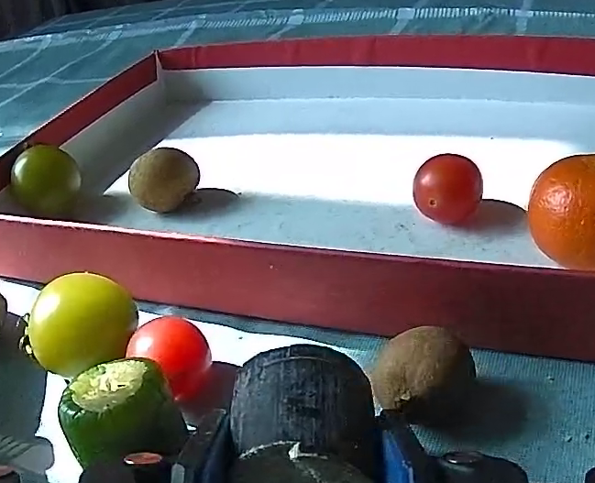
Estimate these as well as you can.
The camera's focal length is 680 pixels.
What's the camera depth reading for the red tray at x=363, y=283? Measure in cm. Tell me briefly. I'd estimate 19.5 centimetres.
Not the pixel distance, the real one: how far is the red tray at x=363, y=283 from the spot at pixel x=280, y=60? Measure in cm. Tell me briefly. I'd say 21.7 centimetres.
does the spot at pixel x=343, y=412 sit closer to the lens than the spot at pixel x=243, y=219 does yes
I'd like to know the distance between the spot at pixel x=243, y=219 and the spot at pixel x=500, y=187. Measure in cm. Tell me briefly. About 10.5 centimetres, straight-line.
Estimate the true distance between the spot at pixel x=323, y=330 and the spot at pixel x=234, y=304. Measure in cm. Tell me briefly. Around 3.0 centimetres, point to point.
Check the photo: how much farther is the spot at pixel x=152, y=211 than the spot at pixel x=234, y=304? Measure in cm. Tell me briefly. It's 6.6 centimetres deeper.
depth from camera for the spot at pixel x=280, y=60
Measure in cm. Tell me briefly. Approximately 37.7 centimetres.
